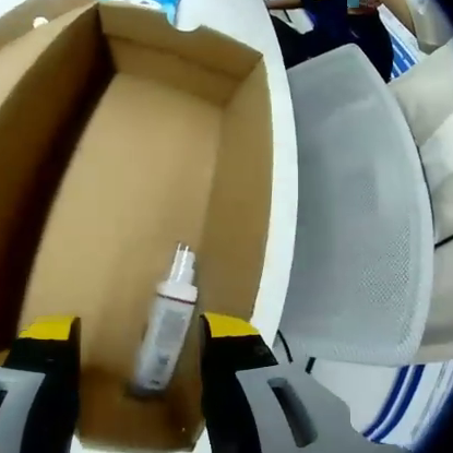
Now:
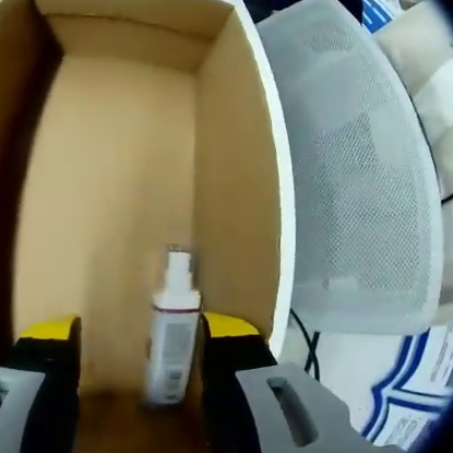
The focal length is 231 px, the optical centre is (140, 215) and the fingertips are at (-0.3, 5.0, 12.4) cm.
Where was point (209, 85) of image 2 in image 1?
[232, 120]
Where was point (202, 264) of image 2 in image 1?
[203, 266]
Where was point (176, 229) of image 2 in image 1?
[186, 235]
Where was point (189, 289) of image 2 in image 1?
[189, 283]
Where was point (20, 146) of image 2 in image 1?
[66, 146]
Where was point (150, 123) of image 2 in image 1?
[179, 144]
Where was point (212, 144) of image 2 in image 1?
[227, 169]
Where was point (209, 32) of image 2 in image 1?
[239, 74]
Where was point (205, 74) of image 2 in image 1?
[231, 110]
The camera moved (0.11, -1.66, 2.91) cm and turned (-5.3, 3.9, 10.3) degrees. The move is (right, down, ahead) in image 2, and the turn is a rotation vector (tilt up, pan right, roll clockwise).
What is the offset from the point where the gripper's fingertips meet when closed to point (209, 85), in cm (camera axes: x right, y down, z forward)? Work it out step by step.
Same point in image 1: (232, 120)
Lens distortion: too large to triangulate
Estimated depth: about 15.4 cm
Right of the camera: about 5.3 cm
Down from the camera: about -10.1 cm
Offset = (right, down, depth) - fingertips = (5.3, -10.1, 15.4) - (-0.3, 5.0, 12.4) = (5.6, -15.1, 3.0) cm
Would closing now pinch that exact spot? no
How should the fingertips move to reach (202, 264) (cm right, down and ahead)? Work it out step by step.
Same point in image 1: (203, 266)
Lens distortion: small
Corrected for the turn = (203, 266) rotated by (5.3, -3.9, -10.3) degrees = (192, 233)
Parallax in y = 233 - 264 = -31 px
Pixels from centre = 233 - 215 = 18 px
Depth = (focal length * move down - pixels from centre * move ahead) / parallax = (231 * (-1.66) - 18 * 2.91) / (-31) = (-383.46 - 52.38) / (-31) = -435.84 / (-31) = 14.1 cm
Right of the camera: about 3.9 cm
Down from the camera: about 3.1 cm
Offset = (right, down, depth) - fingertips = (3.9, 3.1, 14.1) - (-0.3, 5.0, 12.4) = (4.2, -1.9, 1.7) cm
Would closing now pinch that exact spot? no
